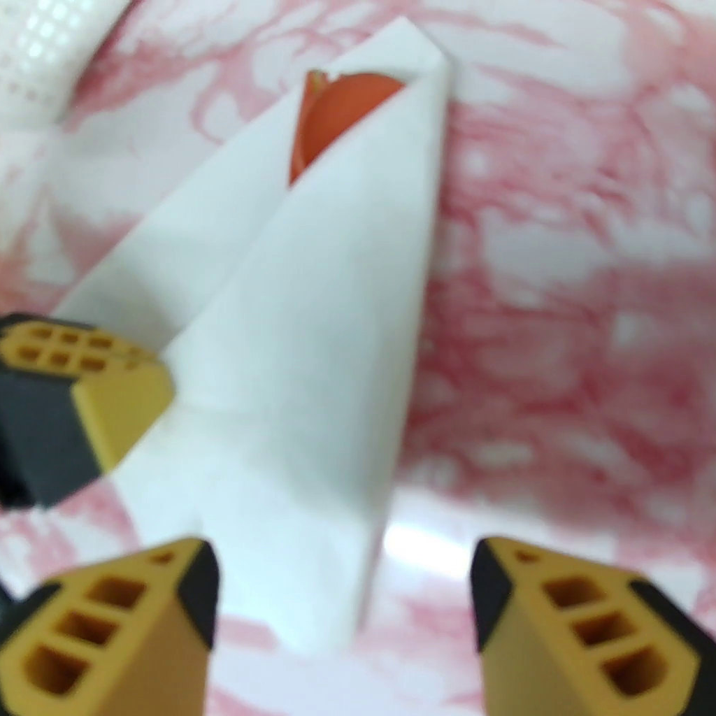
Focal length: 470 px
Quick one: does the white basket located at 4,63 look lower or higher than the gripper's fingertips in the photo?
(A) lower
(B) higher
(B) higher
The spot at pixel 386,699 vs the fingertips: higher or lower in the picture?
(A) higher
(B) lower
(B) lower
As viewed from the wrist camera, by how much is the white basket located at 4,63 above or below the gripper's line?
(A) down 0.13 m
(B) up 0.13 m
(B) up 0.13 m
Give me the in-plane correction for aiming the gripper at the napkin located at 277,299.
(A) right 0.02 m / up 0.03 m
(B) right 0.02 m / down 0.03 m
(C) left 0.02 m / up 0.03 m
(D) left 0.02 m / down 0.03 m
(C) left 0.02 m / up 0.03 m
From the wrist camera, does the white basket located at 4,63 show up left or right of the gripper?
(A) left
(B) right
(A) left
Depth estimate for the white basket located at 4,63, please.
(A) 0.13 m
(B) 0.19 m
(A) 0.13 m
